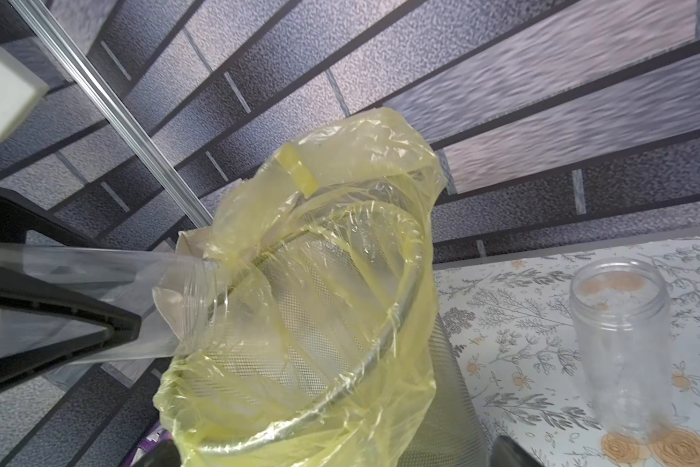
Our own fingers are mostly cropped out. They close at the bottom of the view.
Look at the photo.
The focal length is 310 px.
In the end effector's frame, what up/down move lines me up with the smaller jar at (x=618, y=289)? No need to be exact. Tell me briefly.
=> The gripper should go 22 millimeters down.
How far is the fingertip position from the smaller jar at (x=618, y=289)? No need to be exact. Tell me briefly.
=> 250 millimeters.
